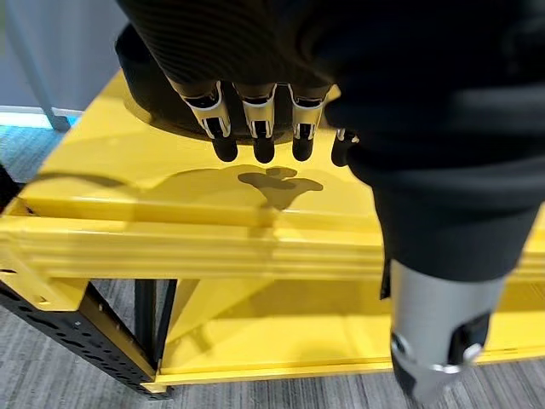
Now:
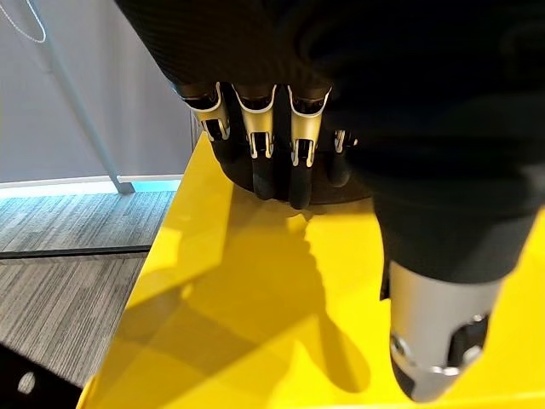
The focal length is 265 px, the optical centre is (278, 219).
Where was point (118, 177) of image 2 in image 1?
[53, 109]
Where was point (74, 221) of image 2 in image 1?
[0, 153]
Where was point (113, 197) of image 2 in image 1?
[47, 133]
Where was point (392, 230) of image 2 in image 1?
on the gripper
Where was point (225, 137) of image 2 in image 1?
on the gripper
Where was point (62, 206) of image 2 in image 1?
out of view
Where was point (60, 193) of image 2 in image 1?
out of view
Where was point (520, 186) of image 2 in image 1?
on the gripper
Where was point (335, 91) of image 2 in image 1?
on the gripper
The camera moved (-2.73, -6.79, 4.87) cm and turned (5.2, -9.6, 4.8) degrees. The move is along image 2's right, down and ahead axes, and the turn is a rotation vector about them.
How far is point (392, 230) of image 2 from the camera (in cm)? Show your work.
Same point in image 1: it moves with the camera, so can't triangulate
Estimated depth ≈ 6.3 cm
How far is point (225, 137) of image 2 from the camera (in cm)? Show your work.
Same point in image 1: it moves with the camera, so can't triangulate
Estimated depth ≈ 14.3 cm
